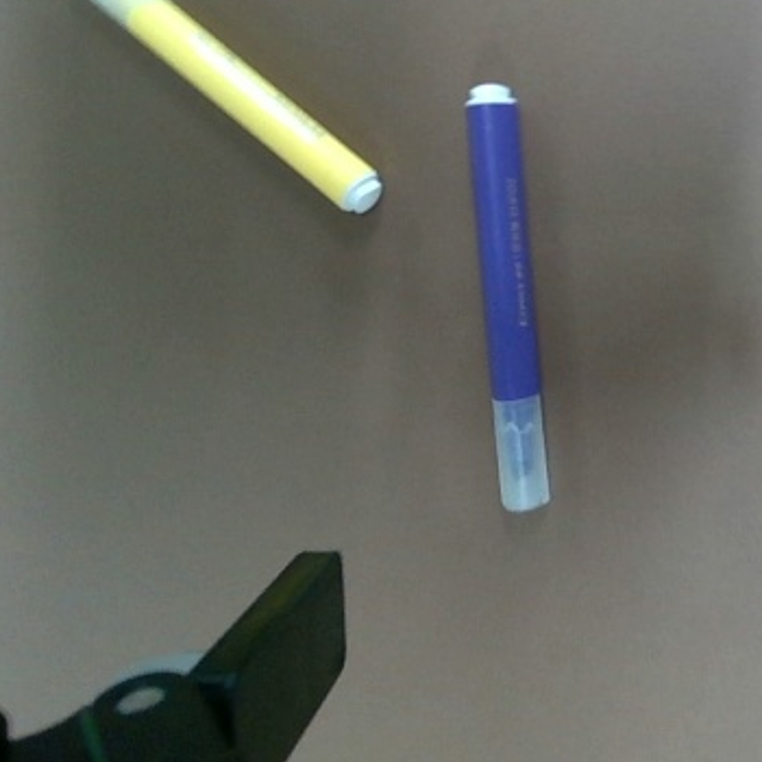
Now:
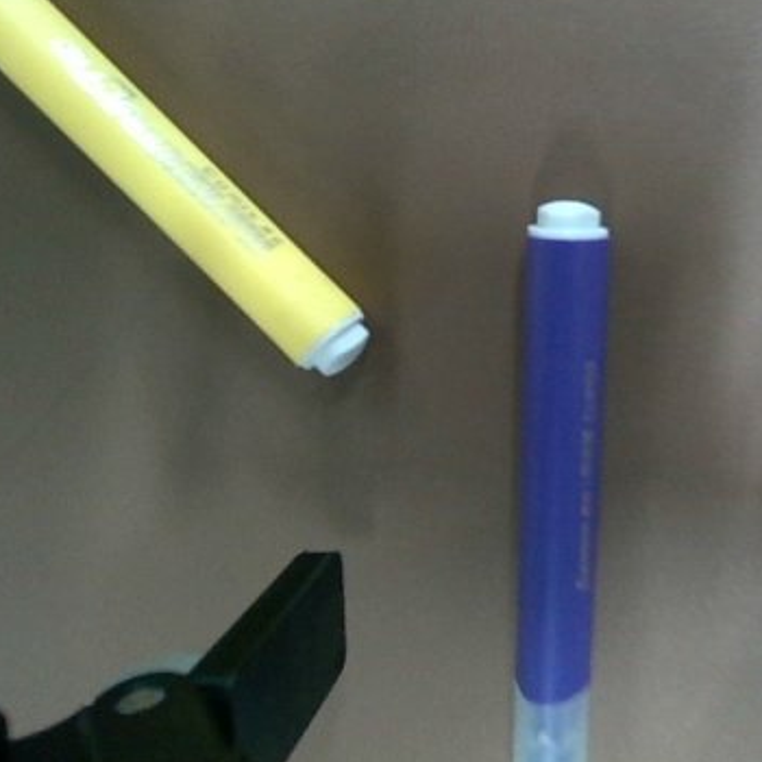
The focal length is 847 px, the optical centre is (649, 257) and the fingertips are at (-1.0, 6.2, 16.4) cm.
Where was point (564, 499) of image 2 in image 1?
[506, 268]
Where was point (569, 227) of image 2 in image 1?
[490, 97]
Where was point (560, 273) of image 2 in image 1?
[485, 123]
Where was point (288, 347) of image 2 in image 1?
[333, 197]
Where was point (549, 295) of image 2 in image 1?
[480, 138]
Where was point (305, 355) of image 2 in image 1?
[342, 202]
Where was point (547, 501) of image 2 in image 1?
[496, 271]
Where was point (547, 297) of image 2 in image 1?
[479, 140]
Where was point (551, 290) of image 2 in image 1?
[481, 135]
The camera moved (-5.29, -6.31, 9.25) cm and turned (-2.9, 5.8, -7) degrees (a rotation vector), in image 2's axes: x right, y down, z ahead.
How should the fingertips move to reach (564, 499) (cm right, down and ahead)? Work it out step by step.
In image 1: (506, 268)
Lens distortion: small
Corrected for the turn = (506, 268) rotated by (2.9, -5.8, 7) degrees = (418, 202)
Parallax in y = 202 − 499 = -297 px
Pixels from centre = 202 − 257 = -55 px
Depth = (focal length × move down − pixels from centre × move ahead) ÷ parallax = (847 × (-6.31) − (-55) × 9.25) ÷ (-297) = (-5344.57 − (-508.75)) ÷ (-297) = -4835.82 ÷ (-297) = 16.3 cm
Right of the camera = (x − centre x) × depth ÷ focal length = (564 − 649) × 16.3 ÷ 847 = -1.6 cm
Down from the camera = (y − centre y) × depth ÷ focal length = (499 − 257) × 16.3 ÷ 847 = 4.7 cm
Offset = (right, down, depth) − fingertips = (-1.6, 4.7, 16.3) − (-1.0, 6.2, 16.4) = (-0.6, -1.5, -0.1) cm
Would closing now pinch that exact spot? maybe
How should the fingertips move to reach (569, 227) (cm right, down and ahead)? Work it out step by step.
In image 1: (490, 97)
Lens distortion: small
Corrected for the turn = (490, 97) rotated by (2.9, -5.8, 7) degrees = (421, 24)
Parallax in y = 24 − 227 = -203 px
Pixels from centre = 24 − 257 = -233 px
Depth = (focal length × move down − pixels from centre × move ahead) ÷ parallax = (847 × (-6.31) − (-233) × 9.25) ÷ (-203) = (-5344.57 − (-2155.25)) ÷ (-203) = -3189.32 ÷ (-203) = 15.7 cm
Right of the camera = (x − centre x) × depth ÷ focal length = (569 − 649) × 15.7 ÷ 847 = -1.5 cm
Down from the camera = (y − centre y) × depth ÷ focal length = (227 − 257) × 15.7 ÷ 847 = -0.6 cm
Offset = (right, down, depth) − fingertips = (-1.5, -0.6, 15.7) − (-1.0, 6.2, 16.4) = (-0.5, -6.8, -0.7) cm
Would closing now pinch that exact spot? no
